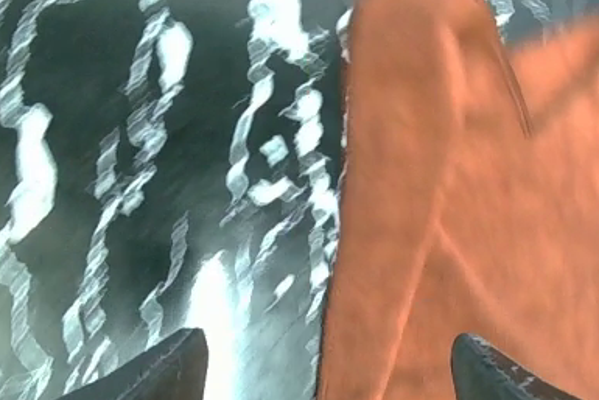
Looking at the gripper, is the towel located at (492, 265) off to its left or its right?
right
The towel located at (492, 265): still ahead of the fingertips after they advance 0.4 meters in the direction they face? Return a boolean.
false
